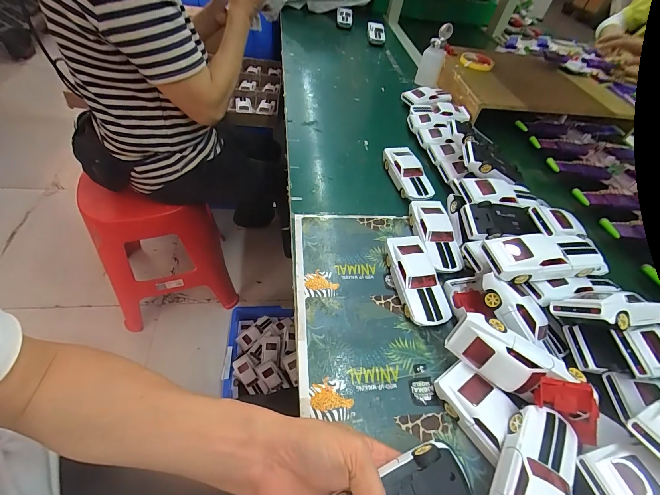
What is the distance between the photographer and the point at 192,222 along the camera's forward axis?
85.8 cm

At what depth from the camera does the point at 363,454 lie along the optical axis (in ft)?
0.742

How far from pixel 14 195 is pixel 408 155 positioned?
1.971m

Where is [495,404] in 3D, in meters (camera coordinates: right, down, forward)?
(0.161, 0.154, 0.303)

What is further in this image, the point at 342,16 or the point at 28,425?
the point at 342,16

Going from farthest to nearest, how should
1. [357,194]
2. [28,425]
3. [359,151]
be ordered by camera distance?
[359,151] > [357,194] > [28,425]

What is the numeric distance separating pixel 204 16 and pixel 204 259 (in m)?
0.668

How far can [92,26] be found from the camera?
0.508m

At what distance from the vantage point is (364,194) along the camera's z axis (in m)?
0.530

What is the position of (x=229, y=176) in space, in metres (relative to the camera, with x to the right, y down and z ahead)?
(-0.333, -0.235, 1.025)

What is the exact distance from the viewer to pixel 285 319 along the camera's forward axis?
110.3cm

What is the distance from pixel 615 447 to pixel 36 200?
2166mm

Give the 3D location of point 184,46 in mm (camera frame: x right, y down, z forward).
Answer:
(-273, -376, 583)

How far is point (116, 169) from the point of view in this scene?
0.724 m

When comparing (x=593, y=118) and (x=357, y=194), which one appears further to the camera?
(x=593, y=118)

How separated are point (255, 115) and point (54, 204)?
124.5cm

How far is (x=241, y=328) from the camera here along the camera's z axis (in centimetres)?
109.2

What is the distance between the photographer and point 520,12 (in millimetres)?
1242

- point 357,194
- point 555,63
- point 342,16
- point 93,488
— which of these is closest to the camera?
point 93,488

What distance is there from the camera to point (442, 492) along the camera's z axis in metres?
0.240

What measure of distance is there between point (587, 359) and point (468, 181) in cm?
26.3

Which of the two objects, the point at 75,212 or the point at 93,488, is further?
the point at 75,212

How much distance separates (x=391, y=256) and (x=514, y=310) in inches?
6.11
